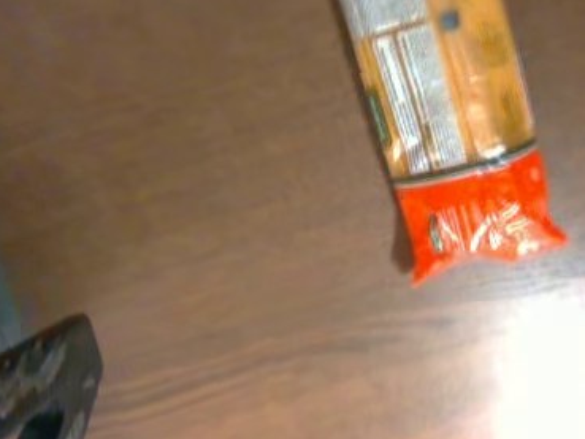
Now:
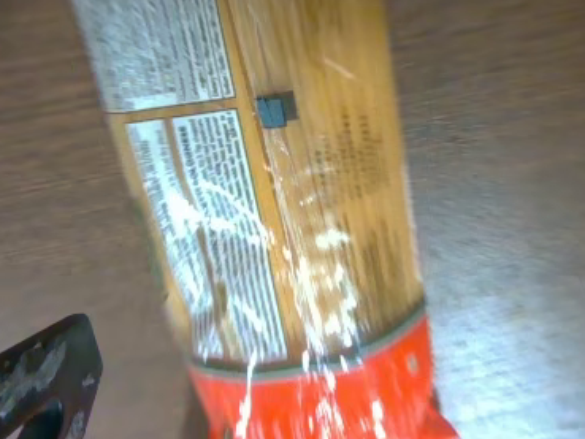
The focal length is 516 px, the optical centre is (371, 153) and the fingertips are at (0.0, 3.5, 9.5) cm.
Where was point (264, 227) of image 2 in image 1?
[448, 87]
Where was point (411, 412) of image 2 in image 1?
[537, 207]
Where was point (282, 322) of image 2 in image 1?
[463, 141]
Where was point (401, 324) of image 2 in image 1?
[526, 145]
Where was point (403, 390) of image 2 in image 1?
[531, 190]
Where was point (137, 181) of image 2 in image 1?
[374, 74]
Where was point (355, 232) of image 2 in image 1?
[496, 88]
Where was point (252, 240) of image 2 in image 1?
[442, 95]
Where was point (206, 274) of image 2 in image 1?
[416, 121]
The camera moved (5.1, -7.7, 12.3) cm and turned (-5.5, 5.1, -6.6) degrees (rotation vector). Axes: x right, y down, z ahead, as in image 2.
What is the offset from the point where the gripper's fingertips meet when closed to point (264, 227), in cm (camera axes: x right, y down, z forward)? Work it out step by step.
In image 1: (448, 87)
Lens distortion: small
Without the rotation = (448, 87) rotated by (5.5, -5.1, 6.6) degrees = (412, 44)
Parallax in y = 44 - 227 = -183 px
Pixels from centre = 44 - 153 = -109 px
Depth = (focal length * move down - pixels from centre * move ahead) / parallax = (516 * (-7.7) - (-109) * 12.3) / (-183) = (-3973.2 - (-1340.7)) / (-183) = -2632.5 / (-183) = 14.4 cm
Right of the camera = (x - centre x) * depth / focal length = (264 - 371) * 14.4 / 516 = -3.0 cm
Down from the camera = (y - centre y) * depth / focal length = (227 - 153) * 14.4 / 516 = 2.1 cm
Offset = (right, down, depth) - fingertips = (-3.0, 2.1, 14.4) - (0.0, 3.5, 9.5) = (-3.0, -1.4, 4.9) cm
Between the fingers? no
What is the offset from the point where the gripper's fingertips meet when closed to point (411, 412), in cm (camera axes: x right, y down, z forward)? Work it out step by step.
In image 1: (537, 207)
Lens distortion: small
Without the rotation = (537, 207) rotated by (5.5, -5.1, 6.6) degrees = (482, 172)
Parallax in y = 172 - 412 = -240 px
Pixels from centre = 172 - 153 = 19 px
Depth = (focal length * move down - pixels from centre * move ahead) / parallax = (516 * (-7.7) - 19 * 12.3) / (-240) = (-3973.2 - 233.7) / (-240) = -4206.9 / (-240) = 17.5 cm
Right of the camera = (x - centre x) * depth / focal length = (411 - 371) * 17.5 / 516 = 1.4 cm
Down from the camera = (y - centre y) * depth / focal length = (412 - 153) * 17.5 / 516 = 8.8 cm
Offset = (right, down, depth) - fingertips = (1.4, 8.8, 17.5) - (0.0, 3.5, 9.5) = (1.4, 5.3, 8.0) cm
Between the fingers? no
